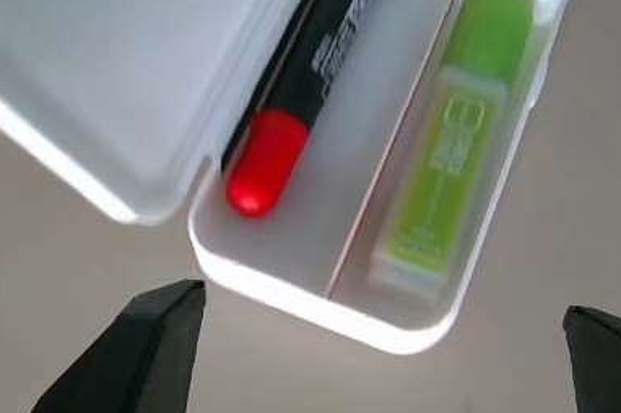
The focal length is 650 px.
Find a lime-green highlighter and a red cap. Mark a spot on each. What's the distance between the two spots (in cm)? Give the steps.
Lime-green highlighter: pixel (413, 257), depth: about 19.4 cm
Red cap: pixel (280, 135), depth: about 20.0 cm
Gap across the image: about 5.6 cm
Depth gap = 20.0 - 19.4 = 0.6 cm
Distance = sqrt(gap across the image^2 + depth gap^2) = sqrt(5.6^2 + 0.6^2) = 5.6 cm
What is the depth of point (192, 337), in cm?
11.2
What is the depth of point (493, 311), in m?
0.202
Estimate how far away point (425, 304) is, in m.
0.192
